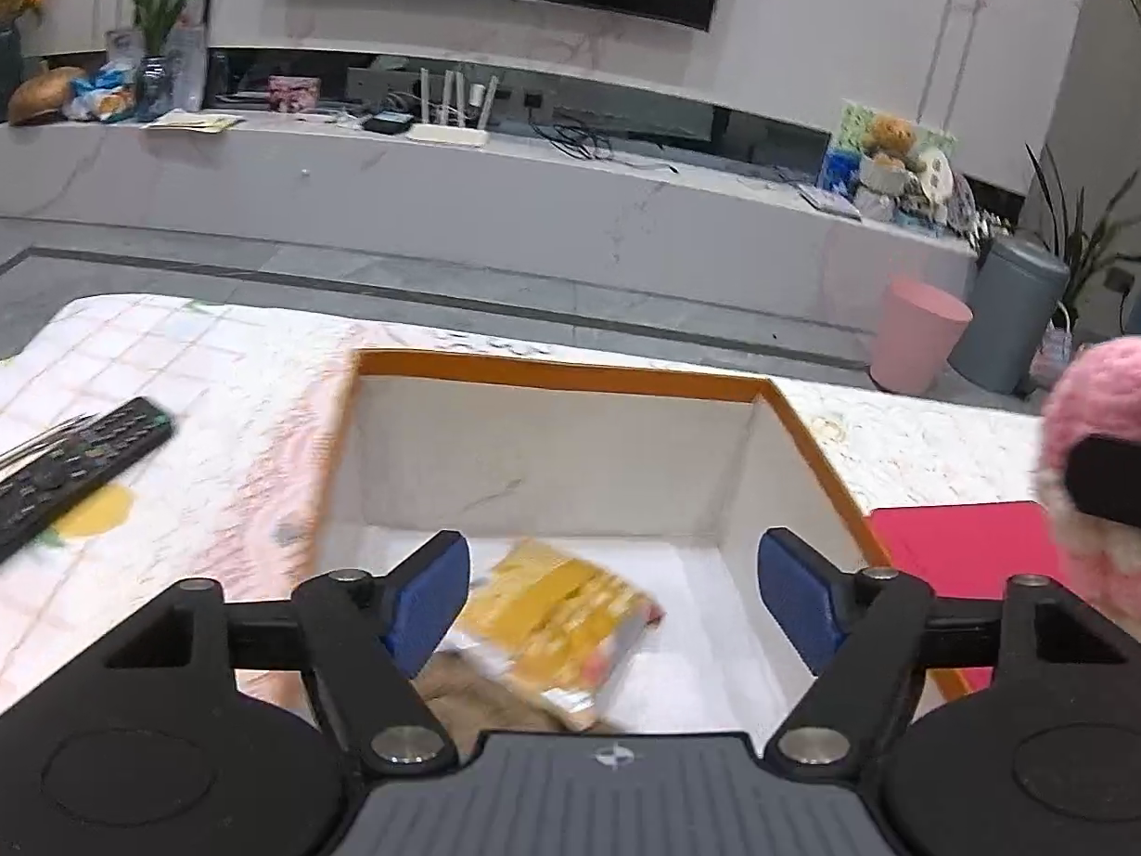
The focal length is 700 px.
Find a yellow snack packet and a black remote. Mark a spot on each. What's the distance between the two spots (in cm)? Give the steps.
Yellow snack packet: pixel (551, 617), depth ≈ 27.6 cm
Black remote: pixel (36, 501), depth ≈ 29.2 cm
Difference across the image ≈ 30.5 cm
Depth difference = 29.2 - 27.6 = 1.6 cm
Distance = sqrt(difference across the image^2 + depth difference^2) = sqrt(30.5^2 + 1.6^2) = 30.5 cm
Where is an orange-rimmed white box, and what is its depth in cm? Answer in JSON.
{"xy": [560, 376], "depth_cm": 34.1}
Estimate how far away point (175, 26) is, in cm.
151.5
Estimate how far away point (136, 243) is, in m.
1.53
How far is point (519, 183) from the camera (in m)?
1.63
